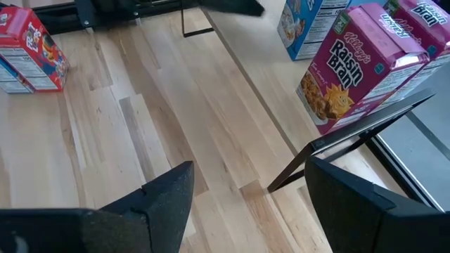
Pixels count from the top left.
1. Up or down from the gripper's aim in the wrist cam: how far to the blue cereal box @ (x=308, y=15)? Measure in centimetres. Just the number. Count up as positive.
8.6
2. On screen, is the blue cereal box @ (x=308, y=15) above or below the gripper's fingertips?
above
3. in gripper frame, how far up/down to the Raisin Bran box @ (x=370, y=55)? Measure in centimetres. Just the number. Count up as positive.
4.5
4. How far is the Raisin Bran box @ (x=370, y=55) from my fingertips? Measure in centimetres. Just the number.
14.9
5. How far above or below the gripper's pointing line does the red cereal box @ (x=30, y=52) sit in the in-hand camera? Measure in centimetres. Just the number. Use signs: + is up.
4.1
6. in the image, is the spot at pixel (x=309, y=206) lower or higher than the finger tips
lower
